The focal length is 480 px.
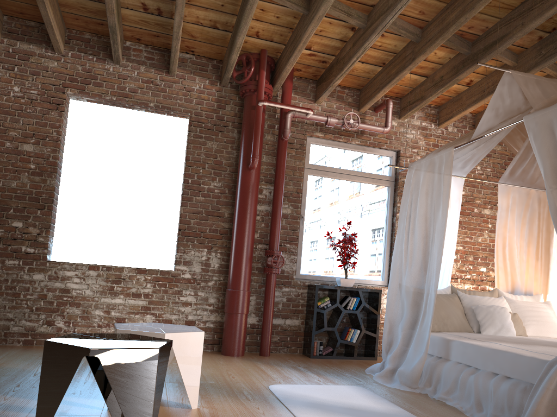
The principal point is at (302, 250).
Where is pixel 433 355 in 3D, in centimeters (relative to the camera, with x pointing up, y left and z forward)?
(-93, -116, 422)

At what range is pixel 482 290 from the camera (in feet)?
21.6

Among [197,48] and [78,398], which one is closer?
[78,398]

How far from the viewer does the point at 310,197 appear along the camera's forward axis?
5983 mm

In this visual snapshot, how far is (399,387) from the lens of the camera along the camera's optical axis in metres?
4.09

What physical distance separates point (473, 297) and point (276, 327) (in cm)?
225

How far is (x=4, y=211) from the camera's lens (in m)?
4.89

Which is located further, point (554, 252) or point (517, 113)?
point (554, 252)

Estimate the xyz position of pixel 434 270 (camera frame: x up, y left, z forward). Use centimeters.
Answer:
(-17, -114, 412)

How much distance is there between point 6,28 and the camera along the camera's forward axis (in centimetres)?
496

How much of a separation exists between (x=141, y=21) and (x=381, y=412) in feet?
14.5

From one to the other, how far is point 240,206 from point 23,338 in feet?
8.53

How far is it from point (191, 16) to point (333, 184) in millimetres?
2497

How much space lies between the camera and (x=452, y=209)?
16.4ft

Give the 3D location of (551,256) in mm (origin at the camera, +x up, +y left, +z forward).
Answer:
(-74, -2780, 5347)

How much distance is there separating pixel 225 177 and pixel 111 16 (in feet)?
6.43

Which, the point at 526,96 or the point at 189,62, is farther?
the point at 189,62

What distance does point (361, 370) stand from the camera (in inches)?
195

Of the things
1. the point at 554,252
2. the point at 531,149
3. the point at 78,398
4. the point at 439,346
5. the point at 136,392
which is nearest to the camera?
the point at 136,392

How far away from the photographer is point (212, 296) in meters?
5.47

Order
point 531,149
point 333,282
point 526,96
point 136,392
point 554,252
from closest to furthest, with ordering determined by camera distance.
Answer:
point 136,392, point 526,96, point 531,149, point 554,252, point 333,282

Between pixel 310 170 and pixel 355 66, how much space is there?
131 centimetres

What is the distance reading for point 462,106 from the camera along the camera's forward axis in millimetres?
5996
